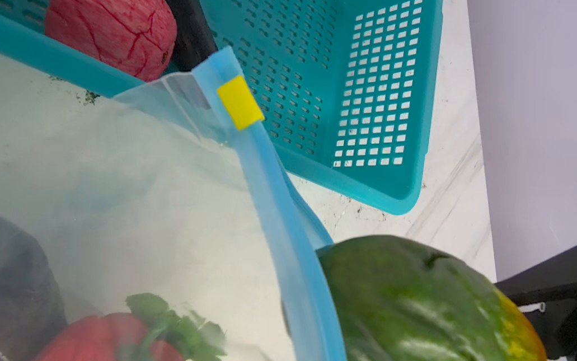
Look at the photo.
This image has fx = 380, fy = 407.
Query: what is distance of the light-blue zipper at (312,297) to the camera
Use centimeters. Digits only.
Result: 8.5
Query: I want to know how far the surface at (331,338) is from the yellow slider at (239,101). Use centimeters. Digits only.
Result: 6.9
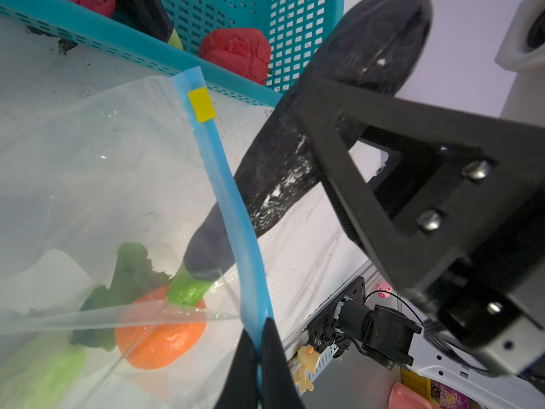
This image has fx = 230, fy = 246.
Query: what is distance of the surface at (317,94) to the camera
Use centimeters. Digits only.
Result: 9.1
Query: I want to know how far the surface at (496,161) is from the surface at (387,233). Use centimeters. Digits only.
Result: 3.9
